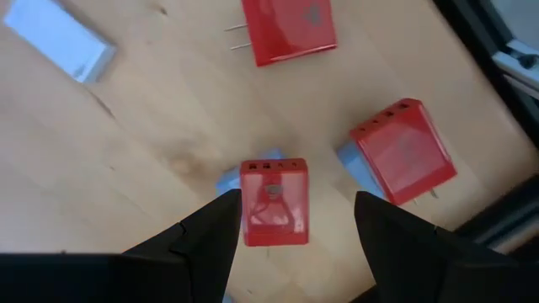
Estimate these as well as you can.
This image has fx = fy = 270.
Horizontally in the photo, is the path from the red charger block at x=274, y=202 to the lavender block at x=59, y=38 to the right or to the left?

left

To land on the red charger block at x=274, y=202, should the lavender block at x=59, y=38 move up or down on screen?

down

